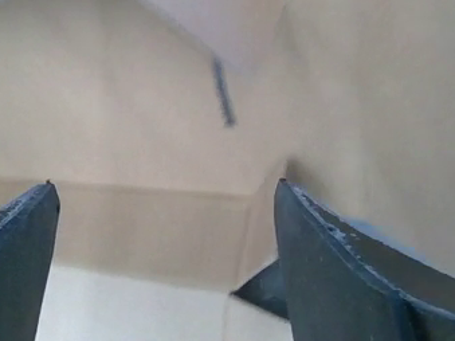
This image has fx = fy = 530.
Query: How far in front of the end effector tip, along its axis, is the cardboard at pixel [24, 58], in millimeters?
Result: 136 millimeters along the approach axis.
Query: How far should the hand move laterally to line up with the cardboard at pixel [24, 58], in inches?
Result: My estimate is 3.2 inches left.
